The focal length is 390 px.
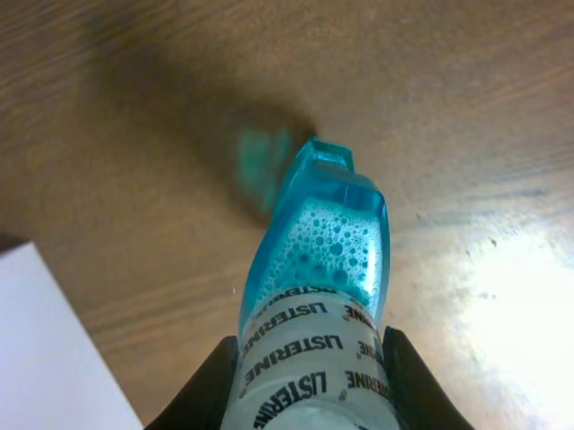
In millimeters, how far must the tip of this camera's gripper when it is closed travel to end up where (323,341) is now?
20

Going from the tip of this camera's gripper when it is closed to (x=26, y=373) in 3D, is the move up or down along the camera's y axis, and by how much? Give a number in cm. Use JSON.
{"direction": "down", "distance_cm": 5.5}

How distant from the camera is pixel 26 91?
232 mm

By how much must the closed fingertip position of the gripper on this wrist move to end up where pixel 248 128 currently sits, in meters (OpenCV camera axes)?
(-0.024, -0.087, 0.139)

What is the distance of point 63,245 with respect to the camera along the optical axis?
259 millimetres

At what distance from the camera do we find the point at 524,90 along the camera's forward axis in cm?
22.5

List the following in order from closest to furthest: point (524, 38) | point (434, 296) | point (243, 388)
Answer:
point (243, 388), point (524, 38), point (434, 296)

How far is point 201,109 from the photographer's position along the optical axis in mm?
232

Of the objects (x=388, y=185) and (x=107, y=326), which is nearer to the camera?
(x=388, y=185)

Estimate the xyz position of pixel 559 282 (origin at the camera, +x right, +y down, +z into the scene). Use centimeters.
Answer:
(18.4, 4.6, 25.8)

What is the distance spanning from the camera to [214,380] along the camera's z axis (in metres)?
0.070

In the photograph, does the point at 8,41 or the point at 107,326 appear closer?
the point at 8,41

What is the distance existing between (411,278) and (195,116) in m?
0.174

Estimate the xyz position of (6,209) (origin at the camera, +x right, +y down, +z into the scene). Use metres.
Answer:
(-0.182, -0.004, 0.252)

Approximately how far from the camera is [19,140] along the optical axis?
0.240 meters

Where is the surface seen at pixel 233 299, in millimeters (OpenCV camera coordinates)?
(-36, 58, 266)

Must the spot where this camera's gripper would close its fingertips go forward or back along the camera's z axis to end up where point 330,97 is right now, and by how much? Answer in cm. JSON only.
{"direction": "forward", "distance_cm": 13.4}

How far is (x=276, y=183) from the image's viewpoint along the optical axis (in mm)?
243

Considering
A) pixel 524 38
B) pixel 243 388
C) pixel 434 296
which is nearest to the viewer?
pixel 243 388

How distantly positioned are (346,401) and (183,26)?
0.218m

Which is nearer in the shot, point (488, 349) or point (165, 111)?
point (165, 111)

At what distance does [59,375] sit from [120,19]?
0.710ft

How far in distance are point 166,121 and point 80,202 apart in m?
0.079

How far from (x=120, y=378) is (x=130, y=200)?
0.137 metres

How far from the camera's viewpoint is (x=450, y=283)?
0.259 m

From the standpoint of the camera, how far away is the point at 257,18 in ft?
0.714

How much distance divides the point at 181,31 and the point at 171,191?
9.4 cm
